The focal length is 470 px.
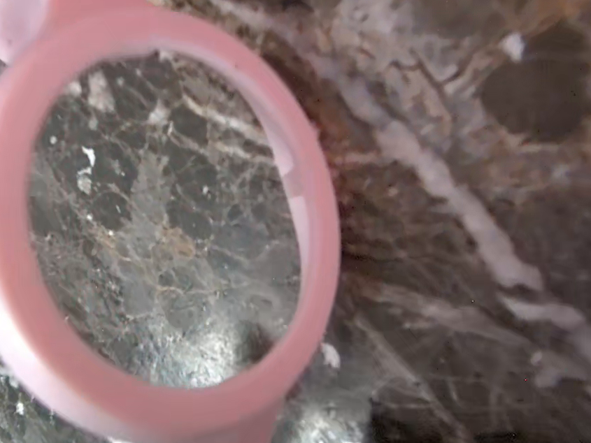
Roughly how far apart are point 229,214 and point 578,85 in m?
0.067

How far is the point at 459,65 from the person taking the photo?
9.5 centimetres

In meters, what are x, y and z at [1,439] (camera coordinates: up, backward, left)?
(-0.076, -0.153, 0.110)

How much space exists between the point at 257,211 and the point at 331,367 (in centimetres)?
3.7

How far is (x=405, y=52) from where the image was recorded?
9.7cm

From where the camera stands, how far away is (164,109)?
114 millimetres

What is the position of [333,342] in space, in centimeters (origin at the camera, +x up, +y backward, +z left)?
(-2.5, -10.8, -0.7)

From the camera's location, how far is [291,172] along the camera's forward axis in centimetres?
10.0

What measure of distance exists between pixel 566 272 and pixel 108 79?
107mm

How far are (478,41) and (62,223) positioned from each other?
0.110 m

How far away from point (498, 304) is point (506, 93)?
0.035 metres

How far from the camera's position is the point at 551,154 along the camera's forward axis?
9.3 centimetres

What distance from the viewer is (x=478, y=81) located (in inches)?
3.72

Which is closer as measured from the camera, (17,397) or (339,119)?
(339,119)

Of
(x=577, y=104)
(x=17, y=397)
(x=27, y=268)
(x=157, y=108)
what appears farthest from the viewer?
(x=17, y=397)

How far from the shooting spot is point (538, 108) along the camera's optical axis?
92 millimetres

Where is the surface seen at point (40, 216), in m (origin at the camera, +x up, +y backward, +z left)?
(0.002, -0.132, 0.079)

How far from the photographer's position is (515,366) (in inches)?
3.87

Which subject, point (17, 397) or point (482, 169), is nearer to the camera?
point (482, 169)

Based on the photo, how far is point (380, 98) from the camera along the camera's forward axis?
99 mm

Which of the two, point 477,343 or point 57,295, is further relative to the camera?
point 57,295

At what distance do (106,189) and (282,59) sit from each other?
0.057 metres

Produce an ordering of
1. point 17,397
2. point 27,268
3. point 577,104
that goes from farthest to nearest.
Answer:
point 17,397, point 577,104, point 27,268
